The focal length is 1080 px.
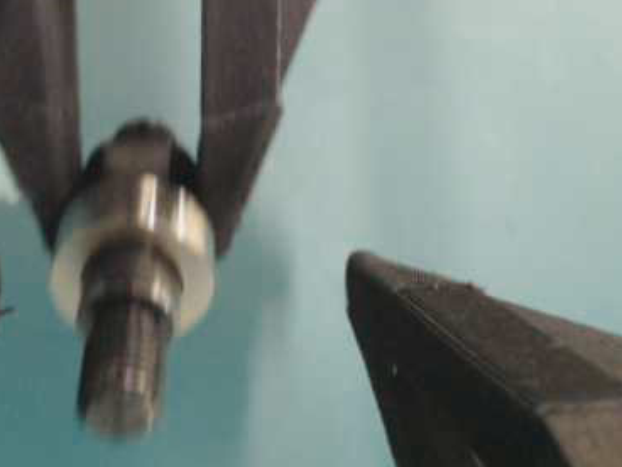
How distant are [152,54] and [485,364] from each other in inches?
6.68

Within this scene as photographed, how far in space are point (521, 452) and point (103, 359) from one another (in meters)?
0.057

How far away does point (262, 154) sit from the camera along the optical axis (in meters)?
0.151

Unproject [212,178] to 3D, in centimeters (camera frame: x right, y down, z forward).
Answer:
(-1.4, -0.8, 15.1)

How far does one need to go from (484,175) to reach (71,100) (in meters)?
0.129

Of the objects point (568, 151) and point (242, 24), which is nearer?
point (242, 24)

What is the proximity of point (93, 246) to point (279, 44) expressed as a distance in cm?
3.7

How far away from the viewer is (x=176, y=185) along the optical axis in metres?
0.151

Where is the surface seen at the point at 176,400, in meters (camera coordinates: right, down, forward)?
(-0.028, 0.035, 0.224)

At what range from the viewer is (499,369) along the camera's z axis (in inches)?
3.87

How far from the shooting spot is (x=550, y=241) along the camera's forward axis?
0.831 ft

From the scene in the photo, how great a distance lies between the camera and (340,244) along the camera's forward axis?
0.797 feet

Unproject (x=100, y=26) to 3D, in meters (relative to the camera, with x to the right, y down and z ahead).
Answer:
(-0.050, -0.049, 0.253)

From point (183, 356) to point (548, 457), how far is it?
15.1 cm

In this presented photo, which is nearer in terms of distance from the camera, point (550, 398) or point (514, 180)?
point (550, 398)

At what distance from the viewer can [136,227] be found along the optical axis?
0.142 m

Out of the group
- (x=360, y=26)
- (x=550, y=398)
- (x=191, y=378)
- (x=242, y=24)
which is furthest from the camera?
(x=360, y=26)

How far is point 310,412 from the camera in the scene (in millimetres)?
229

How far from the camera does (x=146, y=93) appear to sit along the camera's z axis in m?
0.248

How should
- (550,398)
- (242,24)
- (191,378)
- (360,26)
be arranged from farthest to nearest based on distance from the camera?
(360,26) → (191,378) → (242,24) → (550,398)

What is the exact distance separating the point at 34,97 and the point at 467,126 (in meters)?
0.141

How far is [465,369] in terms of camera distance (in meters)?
0.105

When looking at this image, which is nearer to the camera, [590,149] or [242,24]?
[242,24]
